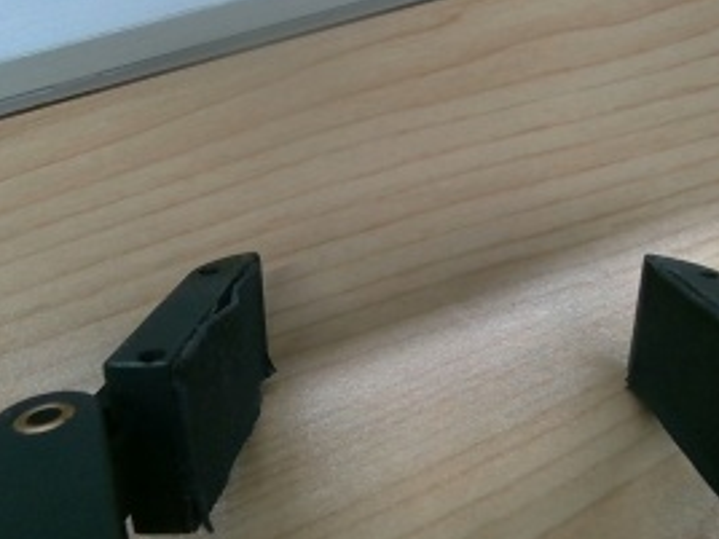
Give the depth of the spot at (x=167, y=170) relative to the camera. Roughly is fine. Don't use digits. Five inches
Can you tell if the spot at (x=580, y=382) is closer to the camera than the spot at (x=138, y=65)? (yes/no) Yes
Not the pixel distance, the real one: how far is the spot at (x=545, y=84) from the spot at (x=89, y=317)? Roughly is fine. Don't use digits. Five inches
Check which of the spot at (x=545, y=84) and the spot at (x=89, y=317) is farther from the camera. The spot at (x=545, y=84)
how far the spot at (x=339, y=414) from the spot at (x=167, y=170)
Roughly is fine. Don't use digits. Three inches
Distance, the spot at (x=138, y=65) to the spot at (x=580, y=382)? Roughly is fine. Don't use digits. Five inches
